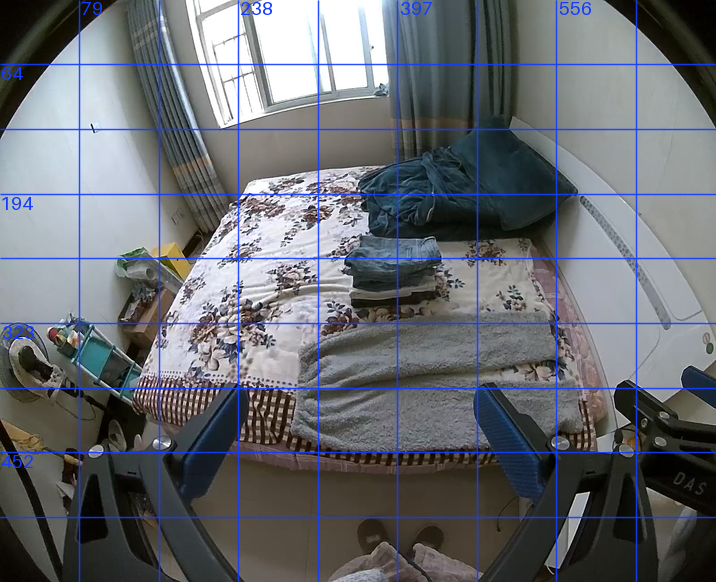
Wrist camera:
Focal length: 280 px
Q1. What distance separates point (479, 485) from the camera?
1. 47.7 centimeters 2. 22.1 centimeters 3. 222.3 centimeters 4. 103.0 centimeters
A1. 4.

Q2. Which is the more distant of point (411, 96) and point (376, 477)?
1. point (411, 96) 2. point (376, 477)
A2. 1.

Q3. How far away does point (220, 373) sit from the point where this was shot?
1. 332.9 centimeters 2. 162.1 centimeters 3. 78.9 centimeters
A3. 3.

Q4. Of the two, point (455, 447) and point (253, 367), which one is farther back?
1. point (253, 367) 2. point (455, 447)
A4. 1.

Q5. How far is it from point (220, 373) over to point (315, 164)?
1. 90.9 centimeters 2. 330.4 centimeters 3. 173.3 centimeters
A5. 3.

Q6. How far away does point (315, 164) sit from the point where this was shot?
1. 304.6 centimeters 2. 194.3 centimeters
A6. 2.

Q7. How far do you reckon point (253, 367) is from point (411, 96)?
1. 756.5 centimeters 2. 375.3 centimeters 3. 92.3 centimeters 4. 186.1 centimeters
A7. 4.

